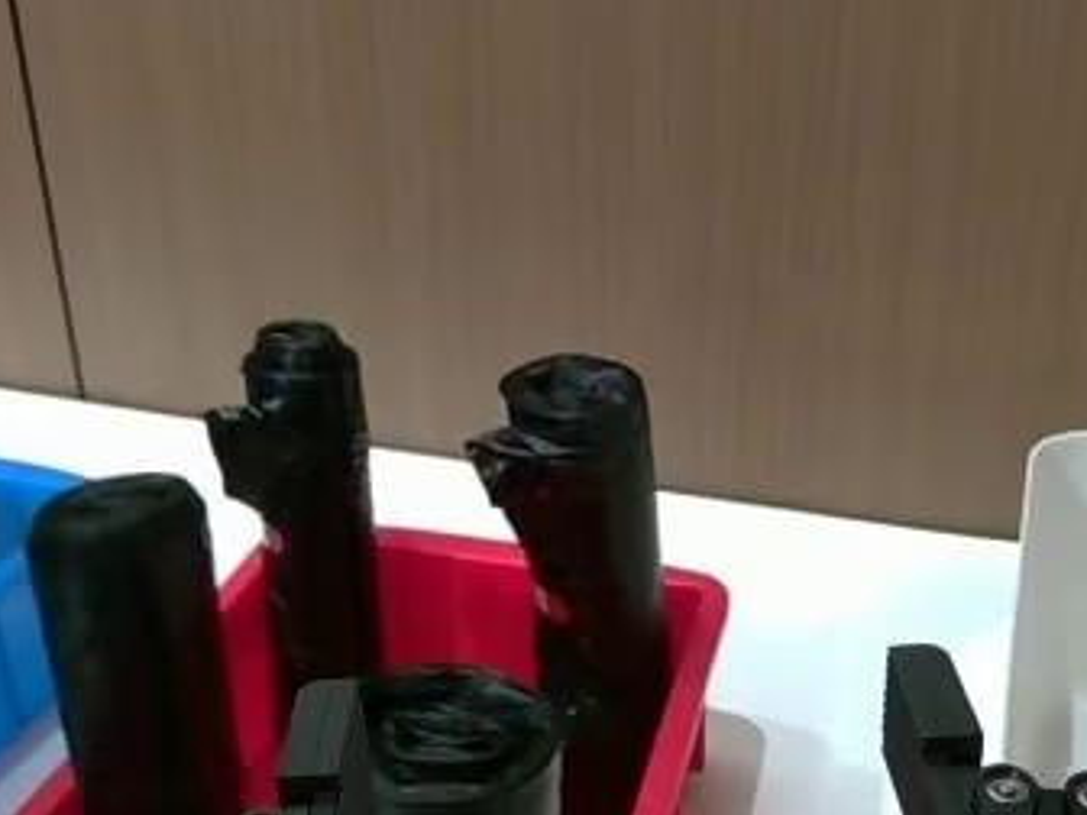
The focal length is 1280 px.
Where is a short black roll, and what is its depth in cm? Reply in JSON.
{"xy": [118, 551], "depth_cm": 30.9}
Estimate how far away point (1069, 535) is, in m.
0.466
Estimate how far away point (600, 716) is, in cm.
41.5
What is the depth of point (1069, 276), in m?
0.557
